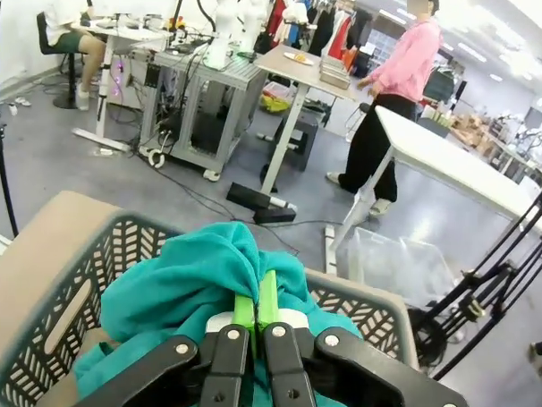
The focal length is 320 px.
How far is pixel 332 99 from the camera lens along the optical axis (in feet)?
13.316

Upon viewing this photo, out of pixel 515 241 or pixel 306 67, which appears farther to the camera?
pixel 306 67

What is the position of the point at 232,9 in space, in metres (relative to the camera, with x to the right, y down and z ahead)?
(-0.228, -1.161, 1.703)

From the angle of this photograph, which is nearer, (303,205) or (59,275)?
(59,275)

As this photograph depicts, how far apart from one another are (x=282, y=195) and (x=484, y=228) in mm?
2595

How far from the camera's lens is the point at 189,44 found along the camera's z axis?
208.6cm

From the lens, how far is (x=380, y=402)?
79 mm

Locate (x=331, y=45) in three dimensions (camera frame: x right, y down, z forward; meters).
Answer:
(0.694, -1.832, 3.426)

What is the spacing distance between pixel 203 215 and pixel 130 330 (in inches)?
68.22

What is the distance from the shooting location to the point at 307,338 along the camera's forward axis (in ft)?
0.335

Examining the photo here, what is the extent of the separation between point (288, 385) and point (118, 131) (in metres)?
2.538

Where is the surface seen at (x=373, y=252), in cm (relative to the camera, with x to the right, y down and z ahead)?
(64.9, 31.0, 198.4)

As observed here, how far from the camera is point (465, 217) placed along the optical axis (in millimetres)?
3282

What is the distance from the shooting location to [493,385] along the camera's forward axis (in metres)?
1.422

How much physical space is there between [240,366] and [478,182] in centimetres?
163.7

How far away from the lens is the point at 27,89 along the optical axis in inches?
92.44

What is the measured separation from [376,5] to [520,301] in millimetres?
5182

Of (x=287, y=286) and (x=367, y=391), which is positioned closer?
(x=367, y=391)

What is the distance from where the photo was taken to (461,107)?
5.721 meters

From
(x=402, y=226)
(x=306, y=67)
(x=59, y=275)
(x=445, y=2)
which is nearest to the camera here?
(x=59, y=275)

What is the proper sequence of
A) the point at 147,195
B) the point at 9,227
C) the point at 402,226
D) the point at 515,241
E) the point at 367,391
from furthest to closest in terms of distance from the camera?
the point at 402,226 → the point at 147,195 → the point at 9,227 → the point at 515,241 → the point at 367,391

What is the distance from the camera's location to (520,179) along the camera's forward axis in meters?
4.833

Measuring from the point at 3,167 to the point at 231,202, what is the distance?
1.445 meters
